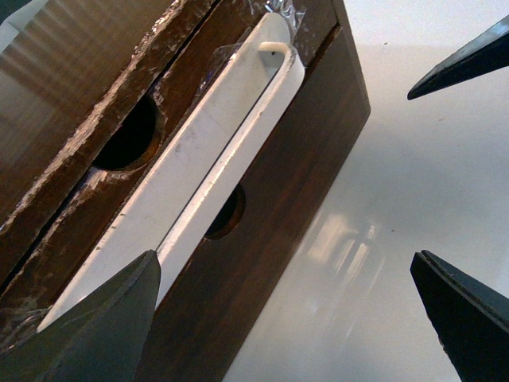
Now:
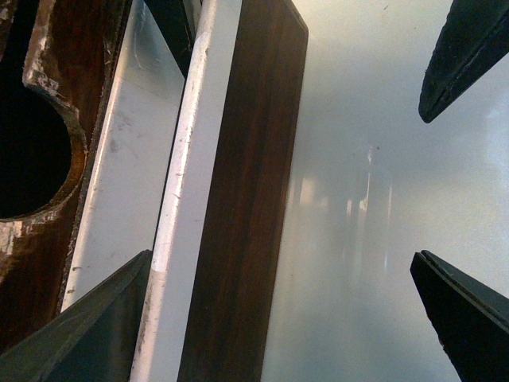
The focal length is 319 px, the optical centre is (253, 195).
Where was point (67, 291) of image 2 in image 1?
[111, 227]
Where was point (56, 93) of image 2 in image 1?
[159, 104]
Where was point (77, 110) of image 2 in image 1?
[166, 118]
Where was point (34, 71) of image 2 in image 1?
[153, 88]
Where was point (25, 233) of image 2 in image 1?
[106, 180]
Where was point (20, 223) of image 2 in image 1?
[106, 173]
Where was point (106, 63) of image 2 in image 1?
[196, 95]
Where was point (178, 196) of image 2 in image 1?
[204, 196]
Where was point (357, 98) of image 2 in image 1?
[377, 178]
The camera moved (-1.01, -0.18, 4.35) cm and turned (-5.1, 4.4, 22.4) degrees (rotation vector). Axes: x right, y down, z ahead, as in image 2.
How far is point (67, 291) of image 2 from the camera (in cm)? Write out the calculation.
In image 1: (111, 227)
Lens distortion: small
With the camera's turn undone = (111, 227) rotated by (5.1, -4.4, -22.4) degrees = (102, 257)
Disparity in x = 102 - 67 = 35 px
Pixels from centre = 102 - 253 = -151 px
Depth = (focal length * move right - pixels from centre * move ahead) / disparity = (319 * (-1.01) - (-151) * 4.35) / 35 = (-322.19 - (-656.85)) / 35 = 334.66 / 35 = 9.6 cm
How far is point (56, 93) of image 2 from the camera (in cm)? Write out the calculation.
In image 1: (159, 104)
Lens distortion: small
With the camera's turn undone = (159, 104) rotated by (5.1, -4.4, -22.4) degrees = (94, 120)
Disparity in x = 94 - 56 = 38 px
Pixels from centre = 94 - 253 = -159 px
Depth = (focal length * move right - pixels from centre * move ahead) / disparity = (319 * (-1.01) - (-159) * 4.35) / 38 = (-322.19 - (-691.65)) / 38 = 369.46 / 38 = 9.7 cm
